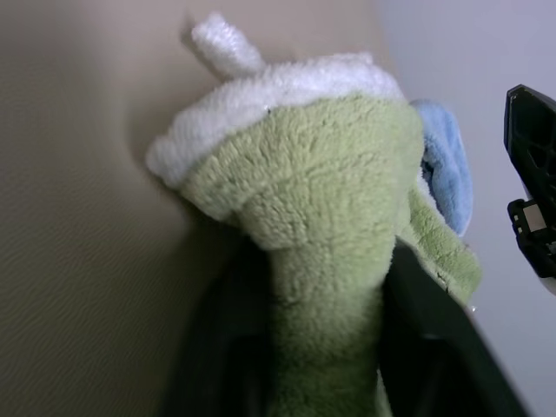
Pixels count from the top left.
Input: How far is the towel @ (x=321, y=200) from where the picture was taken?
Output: 0.059 m.
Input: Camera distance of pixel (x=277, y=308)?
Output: 0.065 m.
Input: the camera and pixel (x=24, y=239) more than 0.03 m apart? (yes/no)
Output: Yes.
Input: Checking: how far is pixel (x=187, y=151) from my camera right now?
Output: 0.068 m.
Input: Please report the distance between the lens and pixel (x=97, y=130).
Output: 0.077 m.
